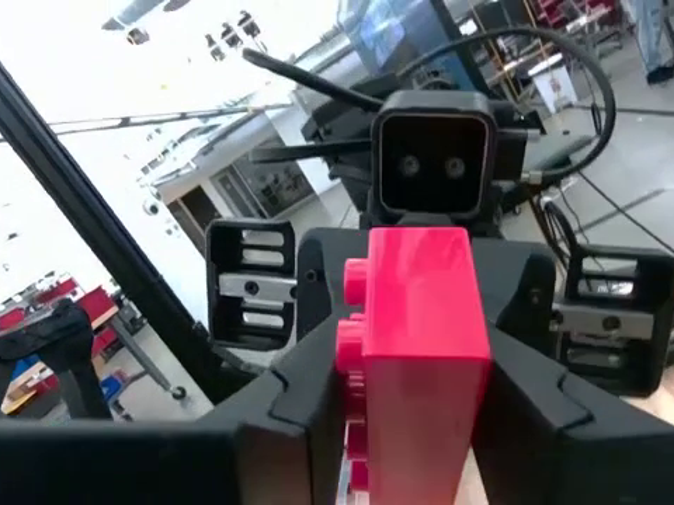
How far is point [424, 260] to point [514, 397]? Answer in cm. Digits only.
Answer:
3.0
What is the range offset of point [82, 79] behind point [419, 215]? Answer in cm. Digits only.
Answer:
325.1
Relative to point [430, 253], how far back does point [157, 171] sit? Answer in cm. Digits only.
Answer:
441.3
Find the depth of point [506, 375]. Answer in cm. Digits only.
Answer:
7.4
